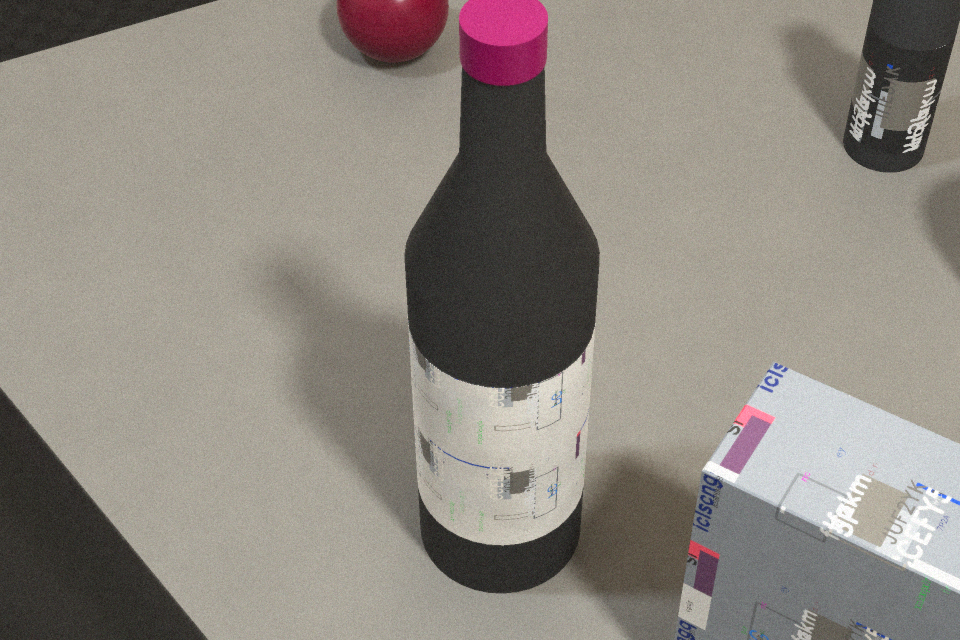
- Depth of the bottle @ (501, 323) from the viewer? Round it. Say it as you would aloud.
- Sixty-one centimetres
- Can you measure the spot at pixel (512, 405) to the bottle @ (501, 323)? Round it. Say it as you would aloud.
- Five centimetres
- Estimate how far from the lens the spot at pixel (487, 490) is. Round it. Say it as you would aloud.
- Sixty-nine centimetres
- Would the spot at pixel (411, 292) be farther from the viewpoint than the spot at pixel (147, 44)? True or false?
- False
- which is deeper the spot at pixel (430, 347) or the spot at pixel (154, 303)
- The spot at pixel (154, 303)
